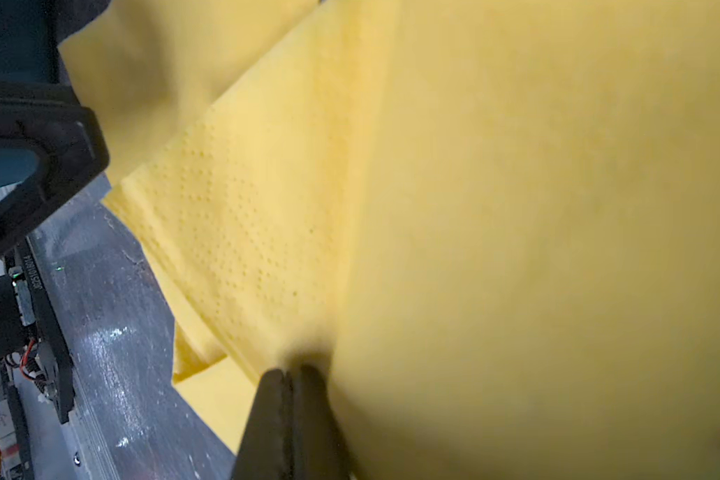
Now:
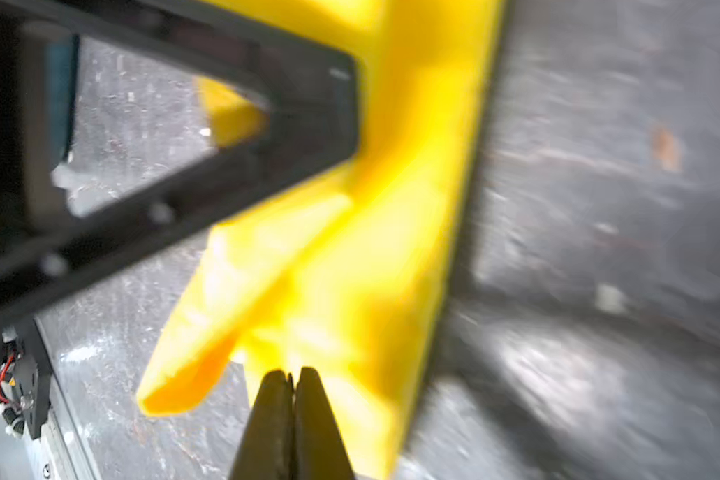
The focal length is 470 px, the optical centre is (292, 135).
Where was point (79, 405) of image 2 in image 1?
[100, 418]
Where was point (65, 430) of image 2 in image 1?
[90, 430]
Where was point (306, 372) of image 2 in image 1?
moved
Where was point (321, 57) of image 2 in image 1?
moved
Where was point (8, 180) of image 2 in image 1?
moved
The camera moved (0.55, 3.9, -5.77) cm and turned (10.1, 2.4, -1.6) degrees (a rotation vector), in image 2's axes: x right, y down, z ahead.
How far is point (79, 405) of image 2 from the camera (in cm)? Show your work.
Same point in image 1: (100, 418)
Lens distortion: small, but non-square pixels can throw off triangulation
Depth ≈ 30.2 cm
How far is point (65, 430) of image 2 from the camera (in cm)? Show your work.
Same point in image 1: (90, 430)
Lens distortion: small, but non-square pixels can throw off triangulation
Depth ≈ 32.8 cm
